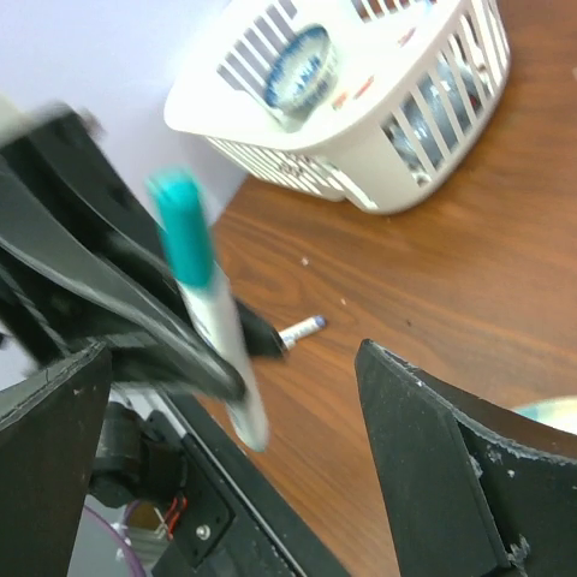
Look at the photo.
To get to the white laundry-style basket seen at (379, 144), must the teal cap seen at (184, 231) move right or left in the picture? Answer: right
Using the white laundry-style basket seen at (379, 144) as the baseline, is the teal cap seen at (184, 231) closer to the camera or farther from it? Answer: closer
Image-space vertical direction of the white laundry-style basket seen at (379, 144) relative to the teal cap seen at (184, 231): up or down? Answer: up
